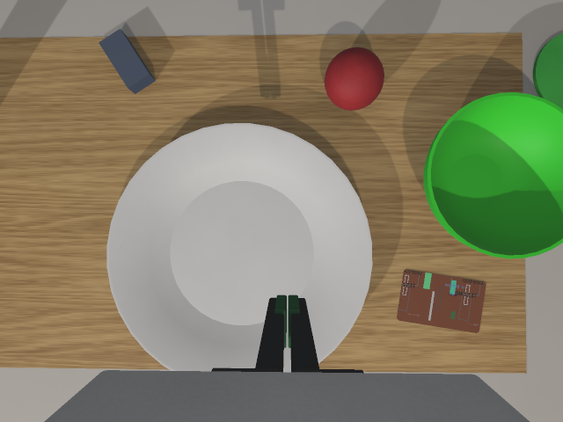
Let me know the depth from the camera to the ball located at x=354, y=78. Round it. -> 11 inches
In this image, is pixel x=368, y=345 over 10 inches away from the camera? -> yes
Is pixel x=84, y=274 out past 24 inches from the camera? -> no
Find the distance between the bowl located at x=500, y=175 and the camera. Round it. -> 13 inches
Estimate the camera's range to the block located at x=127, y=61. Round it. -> 13 inches
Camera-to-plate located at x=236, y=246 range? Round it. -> 13 inches
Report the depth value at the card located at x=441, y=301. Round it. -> 13 inches
